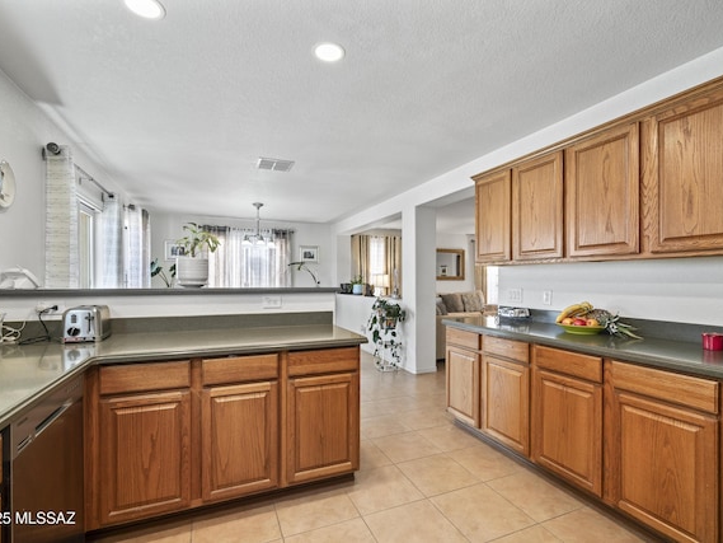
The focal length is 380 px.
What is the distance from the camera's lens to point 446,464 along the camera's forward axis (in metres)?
2.56

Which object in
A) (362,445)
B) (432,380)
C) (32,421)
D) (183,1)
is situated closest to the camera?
(32,421)

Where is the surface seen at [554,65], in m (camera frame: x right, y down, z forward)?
(1.08, -1.15, 2.11)

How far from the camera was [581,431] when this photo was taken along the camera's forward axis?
6.79ft

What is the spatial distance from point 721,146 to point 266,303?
8.48ft

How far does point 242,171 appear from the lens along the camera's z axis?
429 centimetres

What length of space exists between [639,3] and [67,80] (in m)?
3.08

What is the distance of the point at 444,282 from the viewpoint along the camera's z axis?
8.94 metres

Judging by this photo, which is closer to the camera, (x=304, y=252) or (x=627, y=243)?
(x=627, y=243)

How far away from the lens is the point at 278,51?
203 centimetres

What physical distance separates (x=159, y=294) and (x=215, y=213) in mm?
4975

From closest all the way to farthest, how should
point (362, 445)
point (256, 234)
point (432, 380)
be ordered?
point (362, 445), point (432, 380), point (256, 234)

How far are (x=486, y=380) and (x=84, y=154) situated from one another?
4106mm

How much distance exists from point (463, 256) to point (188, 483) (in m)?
8.05

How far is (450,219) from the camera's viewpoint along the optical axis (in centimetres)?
714

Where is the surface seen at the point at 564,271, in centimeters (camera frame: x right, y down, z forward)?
(154, 0, 287)

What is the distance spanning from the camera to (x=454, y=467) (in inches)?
99.4

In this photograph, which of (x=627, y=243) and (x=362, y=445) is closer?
(x=627, y=243)

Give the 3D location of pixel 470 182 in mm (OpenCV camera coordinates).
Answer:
(1095, -888, 3799)

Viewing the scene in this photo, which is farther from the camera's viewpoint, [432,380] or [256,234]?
[256,234]

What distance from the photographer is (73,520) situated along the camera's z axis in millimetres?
1598

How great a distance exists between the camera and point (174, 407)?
1.88 meters

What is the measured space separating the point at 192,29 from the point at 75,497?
7.07ft
